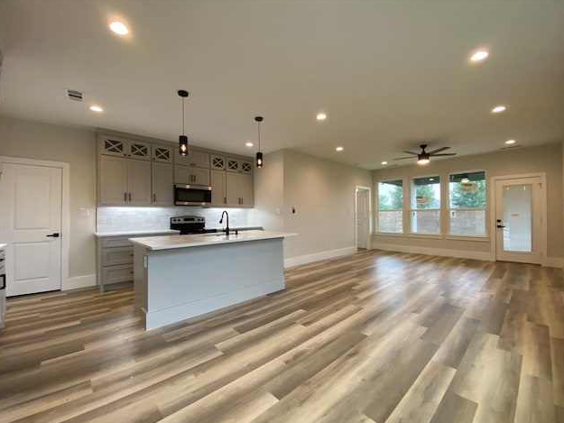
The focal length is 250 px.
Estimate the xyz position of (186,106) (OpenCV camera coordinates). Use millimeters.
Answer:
(-1369, -1495, 3581)

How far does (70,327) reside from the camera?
2.83 meters

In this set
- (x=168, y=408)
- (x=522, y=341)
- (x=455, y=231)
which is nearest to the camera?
(x=168, y=408)

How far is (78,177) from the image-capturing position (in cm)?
443

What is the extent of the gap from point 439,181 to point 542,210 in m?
2.25

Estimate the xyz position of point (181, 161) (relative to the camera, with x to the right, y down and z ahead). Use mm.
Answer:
(-2157, -1067, 5387)

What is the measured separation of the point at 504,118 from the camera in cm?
414

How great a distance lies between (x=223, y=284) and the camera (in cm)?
340

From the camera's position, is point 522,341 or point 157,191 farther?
point 157,191

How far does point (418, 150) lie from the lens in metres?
6.16

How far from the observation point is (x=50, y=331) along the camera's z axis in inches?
108

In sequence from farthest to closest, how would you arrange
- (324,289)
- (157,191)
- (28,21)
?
(157,191)
(324,289)
(28,21)

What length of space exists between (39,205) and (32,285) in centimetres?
130

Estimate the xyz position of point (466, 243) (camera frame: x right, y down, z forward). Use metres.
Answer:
(5.03, 0.89, 6.94)

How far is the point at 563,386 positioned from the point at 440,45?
292 cm

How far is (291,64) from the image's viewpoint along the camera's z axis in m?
2.61

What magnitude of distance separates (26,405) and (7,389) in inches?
13.3

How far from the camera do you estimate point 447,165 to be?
23.7ft

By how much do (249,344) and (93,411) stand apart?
122cm

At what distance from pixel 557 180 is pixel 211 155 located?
7885mm

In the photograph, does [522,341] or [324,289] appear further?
[324,289]

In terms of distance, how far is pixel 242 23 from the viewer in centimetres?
206
